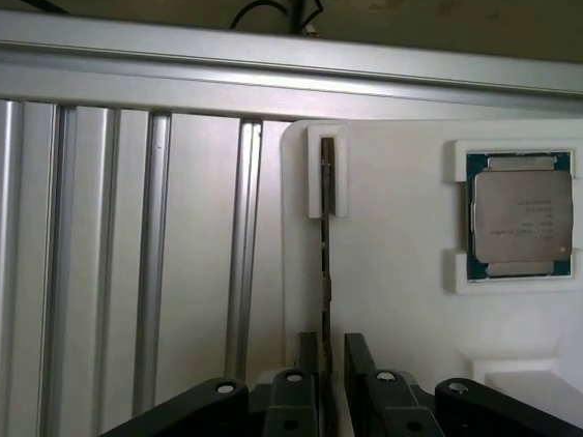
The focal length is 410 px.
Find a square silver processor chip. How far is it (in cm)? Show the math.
Position in the image: (522, 209)
Edges: (472, 217), (573, 215)
Span in pixels = sqrt((573 - 472)**2 + (217 - 215)**2) = 101 px
Actual span ~ 4.3 cm
Depth = focal length * actual span / span in pixels = 410 * 4.3 / 101 = 17.5 cm
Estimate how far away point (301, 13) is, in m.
1.029
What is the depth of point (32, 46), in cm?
17.4
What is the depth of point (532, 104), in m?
0.190
